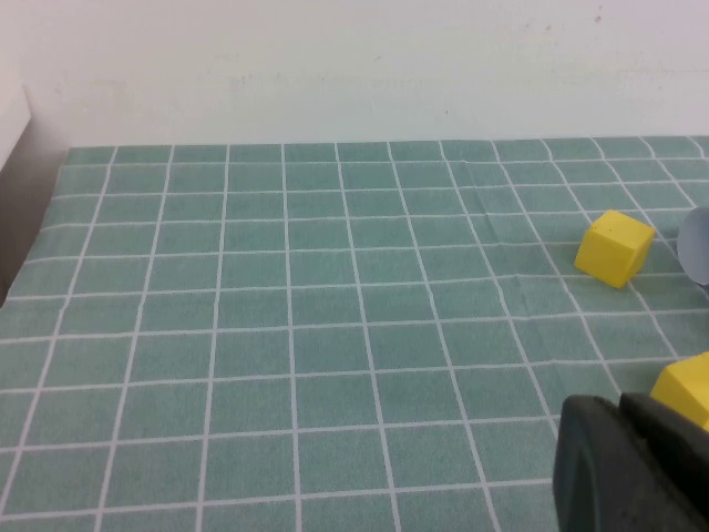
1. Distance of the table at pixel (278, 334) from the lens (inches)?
Roughly 17.9 in.
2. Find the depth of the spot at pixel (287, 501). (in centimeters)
Roughly 35.7 cm.
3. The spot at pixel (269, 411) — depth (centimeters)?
Roughly 40.3 cm.
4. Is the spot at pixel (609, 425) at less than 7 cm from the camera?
No.
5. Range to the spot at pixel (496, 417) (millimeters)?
Roughly 407 mm.
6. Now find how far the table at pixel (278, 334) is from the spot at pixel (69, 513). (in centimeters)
Roughly 16.5 cm.
